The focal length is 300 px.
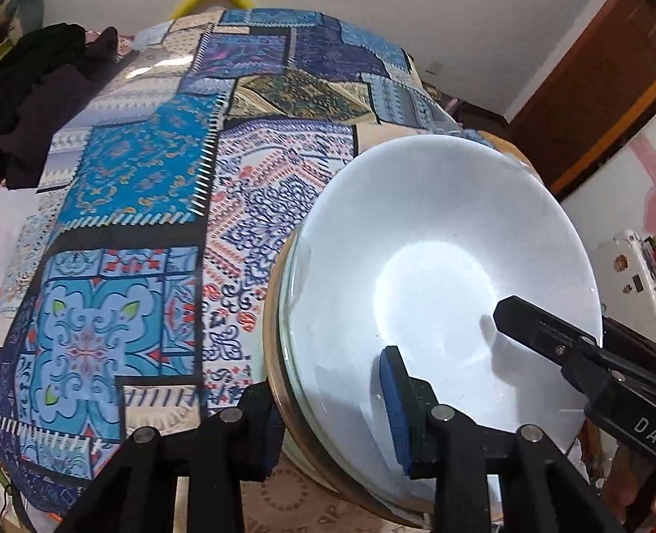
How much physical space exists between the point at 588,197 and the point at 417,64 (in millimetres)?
1233

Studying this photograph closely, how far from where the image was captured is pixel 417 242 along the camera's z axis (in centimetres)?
14.6

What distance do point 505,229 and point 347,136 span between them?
0.265 meters

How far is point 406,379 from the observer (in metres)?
0.092

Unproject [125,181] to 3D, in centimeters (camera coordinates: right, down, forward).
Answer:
(-22.4, -9.6, 26.9)

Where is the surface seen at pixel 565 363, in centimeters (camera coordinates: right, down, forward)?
(10.1, 4.0, 9.4)

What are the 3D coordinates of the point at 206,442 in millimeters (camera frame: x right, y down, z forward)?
(-32, 45, 64)

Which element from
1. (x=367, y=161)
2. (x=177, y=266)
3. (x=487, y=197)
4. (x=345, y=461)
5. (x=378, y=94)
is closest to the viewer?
(x=345, y=461)

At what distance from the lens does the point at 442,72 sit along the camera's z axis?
5.083 ft

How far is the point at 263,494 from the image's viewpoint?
0.490 ft

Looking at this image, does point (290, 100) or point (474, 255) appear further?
point (290, 100)

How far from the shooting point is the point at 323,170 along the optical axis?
1.075 ft

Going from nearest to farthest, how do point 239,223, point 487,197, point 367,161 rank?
point 367,161
point 487,197
point 239,223

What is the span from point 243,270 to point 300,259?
15.9 cm

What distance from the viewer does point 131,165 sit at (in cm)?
28.6

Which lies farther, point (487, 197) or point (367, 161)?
point (487, 197)

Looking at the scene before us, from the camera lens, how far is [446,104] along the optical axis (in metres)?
1.325

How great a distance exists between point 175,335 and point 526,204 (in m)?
0.245

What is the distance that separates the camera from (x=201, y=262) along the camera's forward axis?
0.240 metres

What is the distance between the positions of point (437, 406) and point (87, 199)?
35.7 centimetres

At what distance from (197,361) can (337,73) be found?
1.799 feet

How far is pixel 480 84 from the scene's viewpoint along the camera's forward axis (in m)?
1.647

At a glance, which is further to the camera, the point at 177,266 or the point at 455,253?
the point at 177,266
